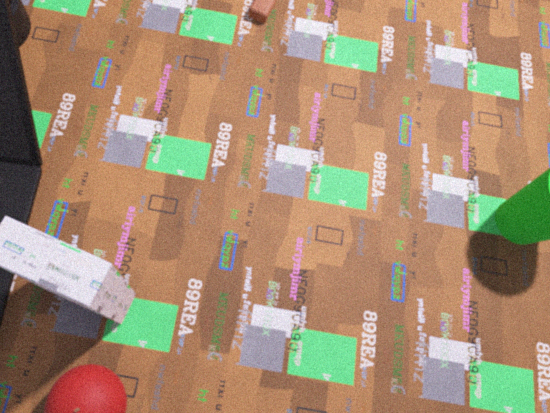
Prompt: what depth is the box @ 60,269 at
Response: ~345 mm

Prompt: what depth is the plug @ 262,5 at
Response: ~644 mm

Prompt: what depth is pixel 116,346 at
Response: ~497 mm

